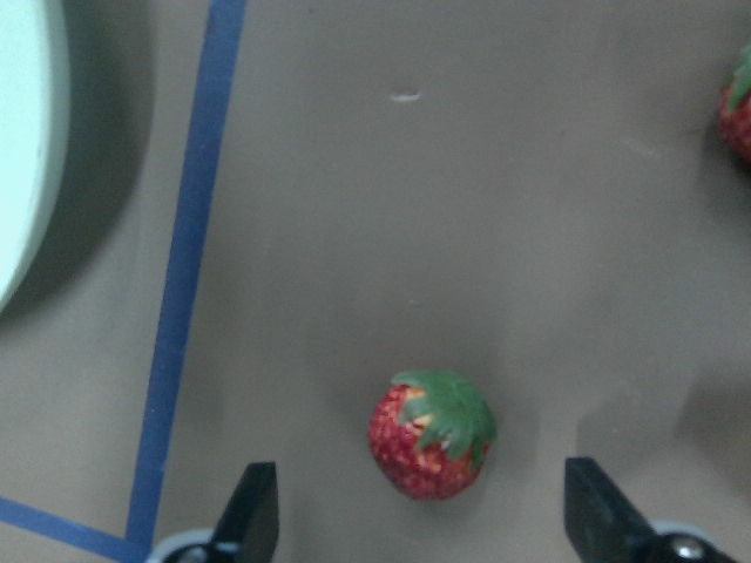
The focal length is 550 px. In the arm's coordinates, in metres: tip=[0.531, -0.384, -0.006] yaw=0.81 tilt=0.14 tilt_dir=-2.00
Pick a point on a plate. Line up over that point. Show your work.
Plate: at (35, 76)
Where the gripper would land: (418, 479)
Gap right in the picture ≈ -0.090 m
Gap up in the picture ≈ 0.113 m
Picture right, in the arm's axes = (cos(yaw), sin(yaw)) = (cos(0.81), sin(0.81)) = (0.689, 0.724)
Picture up, in the arm's axes = (-sin(yaw), cos(yaw)) = (-0.724, 0.689)
Move = gap right · picture right + gap up · picture up = -0.090 · (0.689, 0.724) + 0.113 · (-0.724, 0.689) = (-0.144, 0.013) m
New position = tip + move = (0.531, -0.384) + (-0.144, 0.013) = (0.387, -0.371) m
Distance to move = √((-0.144)² + 0.013²) = 0.145 m
Already lined up (within 0.02 m)? 0.145 ≥ 0.02, so no
